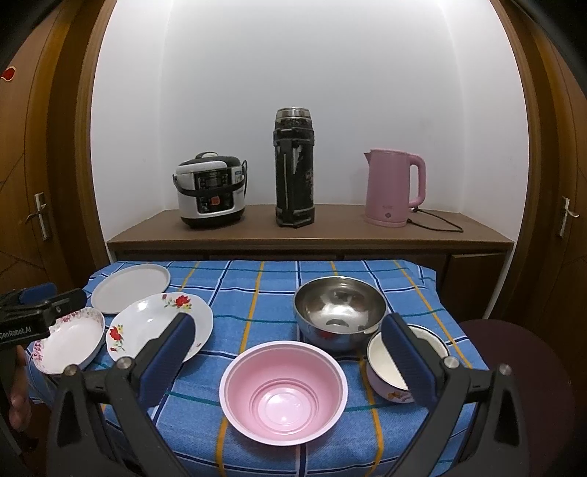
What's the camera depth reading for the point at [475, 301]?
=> 60.3 cm
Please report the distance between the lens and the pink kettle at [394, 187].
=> 58.7 cm
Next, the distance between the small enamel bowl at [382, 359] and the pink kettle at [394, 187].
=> 50.8 cm
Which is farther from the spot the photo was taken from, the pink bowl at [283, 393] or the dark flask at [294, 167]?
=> The dark flask
